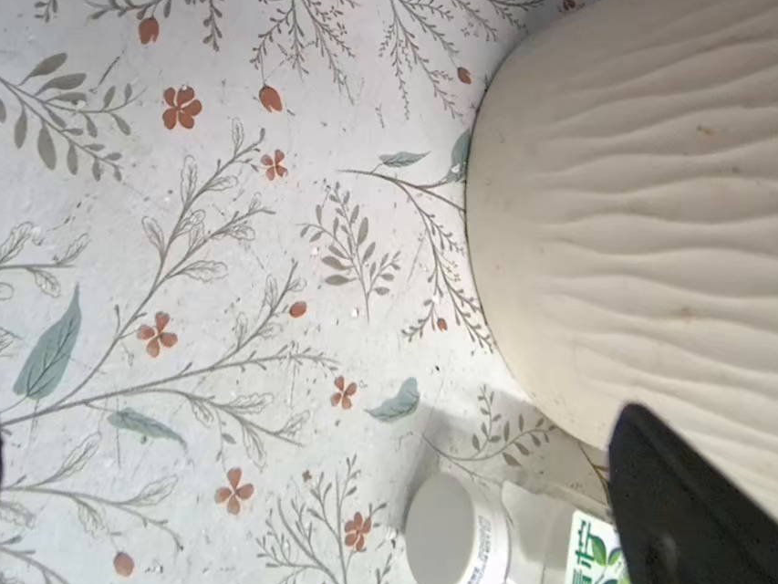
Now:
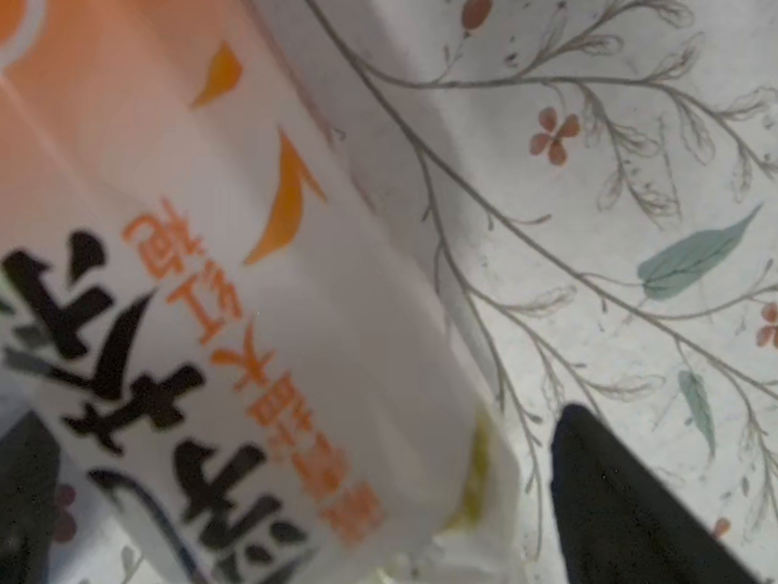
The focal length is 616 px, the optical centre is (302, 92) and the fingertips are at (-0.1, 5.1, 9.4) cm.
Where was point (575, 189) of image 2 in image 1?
out of view
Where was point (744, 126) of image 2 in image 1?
[21, 256]
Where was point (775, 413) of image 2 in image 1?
[208, 380]
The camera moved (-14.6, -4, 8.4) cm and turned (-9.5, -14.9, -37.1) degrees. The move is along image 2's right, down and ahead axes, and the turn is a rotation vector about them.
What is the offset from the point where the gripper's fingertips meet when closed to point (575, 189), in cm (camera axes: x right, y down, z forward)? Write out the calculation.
Same point in image 1: out of view, so can't triangulate
Depth by eye ≈ 13.9 cm
Right of the camera ≈ 6.1 cm
Down from the camera ≈ 2.0 cm
From the fingertips = (right, down, depth) − fingertips = (6.1, 2.0, 13.9) − (-0.1, 5.1, 9.4) = (6.2, -3.1, 4.5) cm
Would the fingertips close on that exact spot? no
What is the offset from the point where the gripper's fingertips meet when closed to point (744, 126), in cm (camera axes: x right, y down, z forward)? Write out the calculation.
Same point in image 1: (21, 256)
Lens distortion: small
Without the rotation = (21, 256) rotated by (9.5, 14.9, 37.1) degrees = (183, 13)
Parallax in x = 183 − 744 = -561 px
Pixels from centre = 183 − 302 = -119 px
Depth = (focal length × move right − pixels from centre × move ahead) / parallax = (616 × (-14.6) − (-119) × 8.4) / (-561) = (-8993.6 − (-999.6)) / (-561) = -7994 / (-561) = 14.2 cm
Right of the camera = (x − centre x) × depth / focal length = (744 − 302) × 14.2 / 616 = 10.2 cm
Down from the camera = (y − centre y) × depth / focal length = (126 − 92) × 14.2 / 616 = 0.8 cm
From the fingertips = (right, down, depth) − fingertips = (10.2, 0.8, 14.2) − (-0.1, 5.1, 9.4) = (10.3, -4.3, 4.8) cm
Would the fingertips close on that exact spot? no
